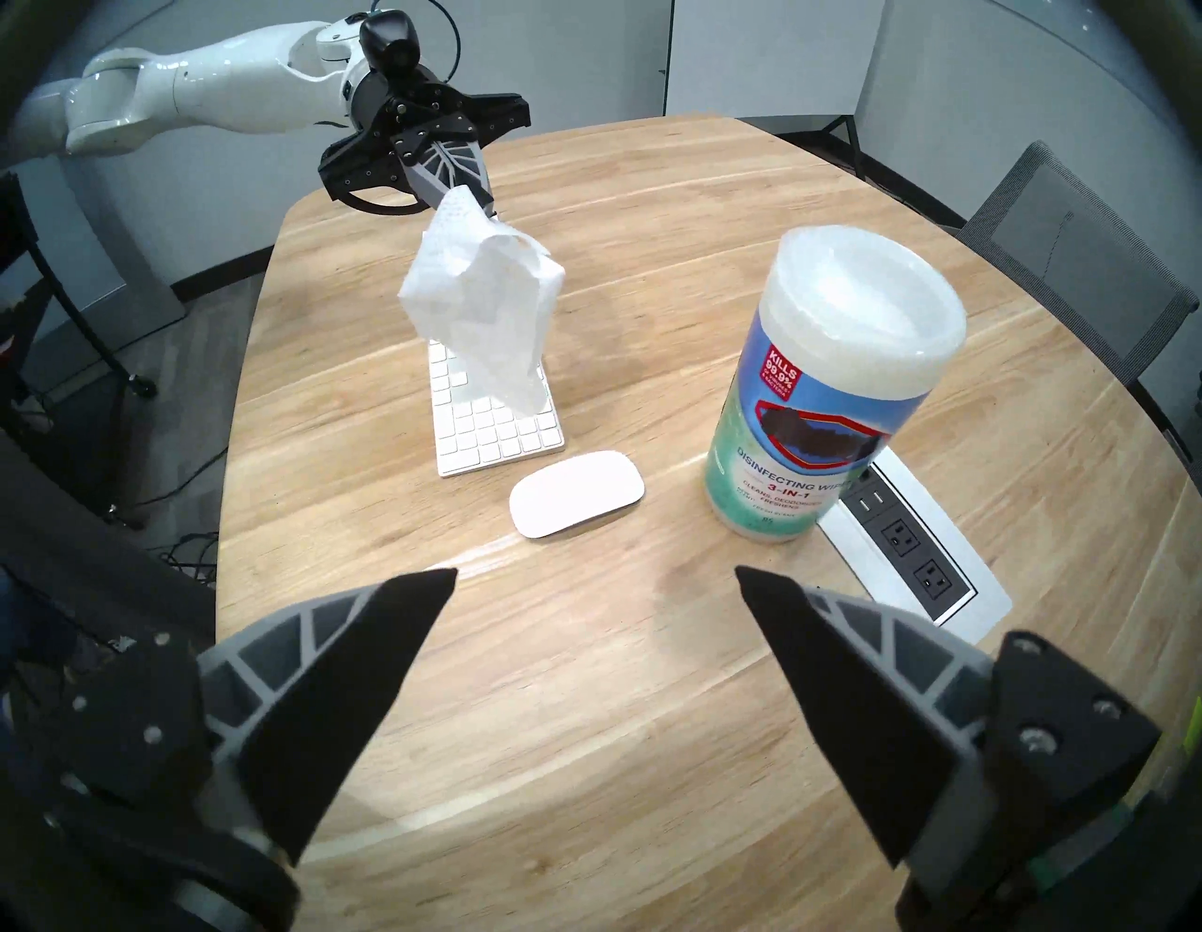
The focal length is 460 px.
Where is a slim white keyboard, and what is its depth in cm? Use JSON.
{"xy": [477, 431], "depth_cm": 41.8}
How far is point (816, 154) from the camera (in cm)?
244.5
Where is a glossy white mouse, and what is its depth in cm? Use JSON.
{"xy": [574, 490], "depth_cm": 37.3}
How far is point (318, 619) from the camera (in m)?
0.075
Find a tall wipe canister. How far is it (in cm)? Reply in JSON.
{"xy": [857, 328], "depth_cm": 19.7}
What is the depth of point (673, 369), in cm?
47.3
